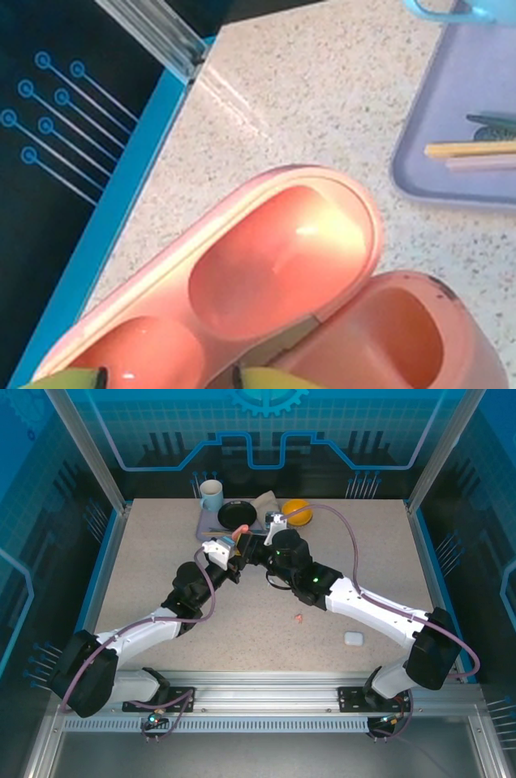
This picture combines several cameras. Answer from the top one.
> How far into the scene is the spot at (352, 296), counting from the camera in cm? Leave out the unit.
10.5
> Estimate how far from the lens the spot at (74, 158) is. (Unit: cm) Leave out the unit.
74.4
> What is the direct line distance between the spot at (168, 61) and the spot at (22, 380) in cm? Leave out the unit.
38.6
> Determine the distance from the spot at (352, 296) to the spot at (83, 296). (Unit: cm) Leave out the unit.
61.8
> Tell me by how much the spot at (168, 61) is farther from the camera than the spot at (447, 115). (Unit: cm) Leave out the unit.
30.3
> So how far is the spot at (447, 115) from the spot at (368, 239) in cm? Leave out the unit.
44.0
